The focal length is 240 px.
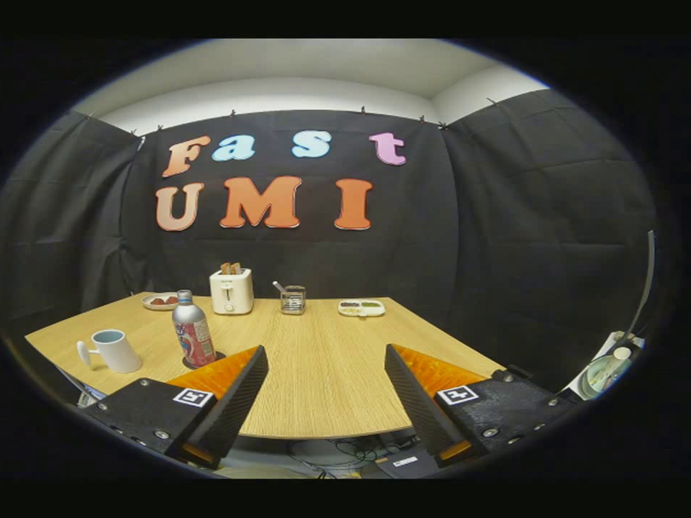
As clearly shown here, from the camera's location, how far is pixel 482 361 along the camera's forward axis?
417 mm

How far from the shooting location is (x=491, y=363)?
40.0 centimetres

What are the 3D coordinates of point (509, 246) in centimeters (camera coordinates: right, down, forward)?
(64.1, -6.3, 75.0)

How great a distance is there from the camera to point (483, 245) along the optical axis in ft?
2.855

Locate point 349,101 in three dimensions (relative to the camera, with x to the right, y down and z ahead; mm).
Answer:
(51, -969, 985)

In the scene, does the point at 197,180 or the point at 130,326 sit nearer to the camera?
the point at 130,326

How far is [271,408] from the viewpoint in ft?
0.899

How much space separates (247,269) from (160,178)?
728 millimetres

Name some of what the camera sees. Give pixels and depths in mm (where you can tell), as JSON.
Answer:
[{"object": "table", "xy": [320, 374], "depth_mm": 399}, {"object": "dark coaster", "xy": [218, 357]}]

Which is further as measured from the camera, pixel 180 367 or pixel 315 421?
pixel 180 367

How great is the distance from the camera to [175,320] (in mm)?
295

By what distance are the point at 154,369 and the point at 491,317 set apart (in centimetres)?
111.9

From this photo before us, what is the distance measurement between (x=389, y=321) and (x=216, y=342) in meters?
0.515

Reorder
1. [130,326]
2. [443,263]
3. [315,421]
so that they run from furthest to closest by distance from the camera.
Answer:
[443,263] → [130,326] → [315,421]

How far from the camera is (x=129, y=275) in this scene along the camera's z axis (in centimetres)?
77.8

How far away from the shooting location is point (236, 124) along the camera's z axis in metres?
0.851

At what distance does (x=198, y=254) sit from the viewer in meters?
0.898

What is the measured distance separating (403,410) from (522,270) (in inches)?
29.12
